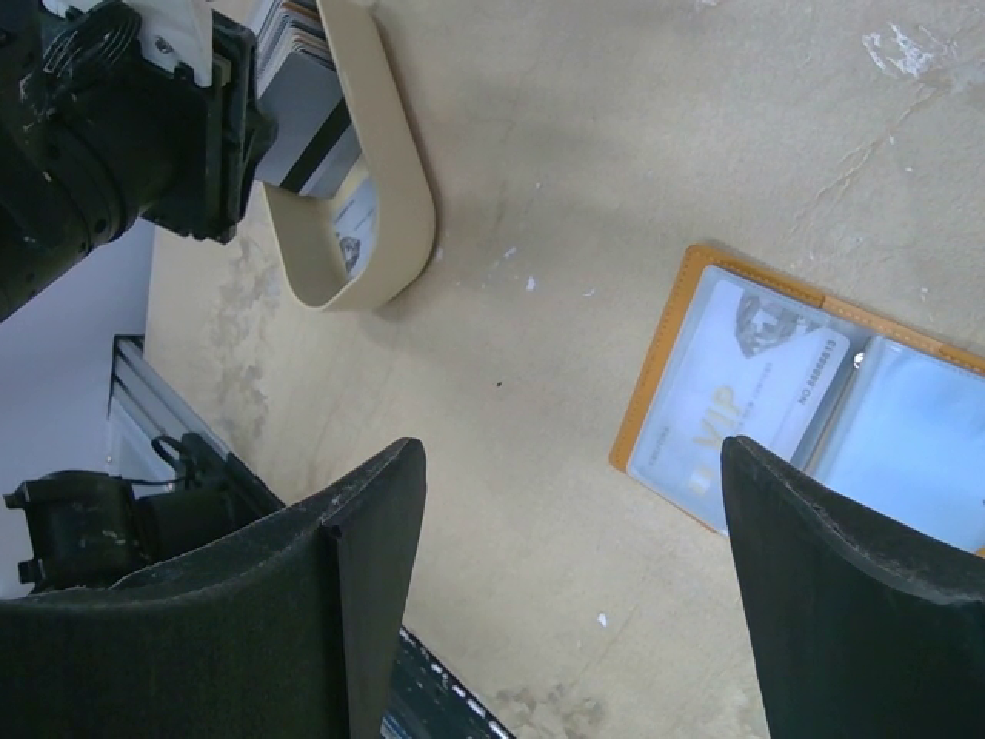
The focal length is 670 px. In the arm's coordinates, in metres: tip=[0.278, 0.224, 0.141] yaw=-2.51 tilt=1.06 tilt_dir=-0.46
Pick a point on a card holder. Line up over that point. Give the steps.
Card holder: pixel (981, 454)
Spot straight below the gripper: (782, 420)
Gap right in the picture ≈ 0.062 m
Gap up in the picture ≈ -0.008 m
Picture right, in the arm's axes = (cos(yaw), sin(yaw)) = (cos(-2.51), sin(-2.51)) = (-0.807, -0.590)
Picture up, in the arm's axes = (-sin(yaw), cos(yaw)) = (0.590, -0.807)
Move = gap right × picture right + gap up × picture up = 0.062 × (-0.807, -0.590) + (-0.008) × (0.590, -0.807) = (-0.055, -0.030) m
Goal = tip + move = (0.278, 0.224) + (-0.055, -0.030) = (0.223, 0.194) m
Length of the move = √((-0.055)² + (-0.030)²) = 0.063 m
Already lined up (within 0.02 m)? 0.063 ≥ 0.02, so no
